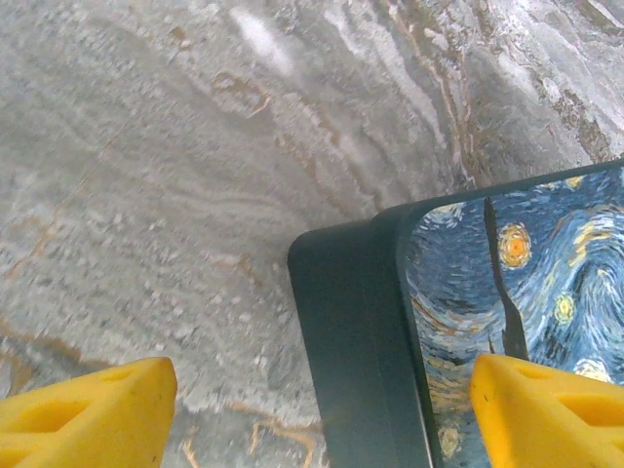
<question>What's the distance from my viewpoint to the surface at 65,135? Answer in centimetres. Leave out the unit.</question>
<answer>12.5</answer>
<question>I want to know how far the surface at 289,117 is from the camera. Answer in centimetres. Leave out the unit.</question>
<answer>16.0</answer>
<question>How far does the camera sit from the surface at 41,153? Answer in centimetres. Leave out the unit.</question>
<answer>12.2</answer>
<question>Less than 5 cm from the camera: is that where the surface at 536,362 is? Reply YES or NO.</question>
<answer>NO.</answer>
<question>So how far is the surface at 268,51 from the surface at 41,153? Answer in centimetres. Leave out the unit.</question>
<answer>9.2</answer>
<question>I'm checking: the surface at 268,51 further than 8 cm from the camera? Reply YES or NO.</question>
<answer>YES.</answer>
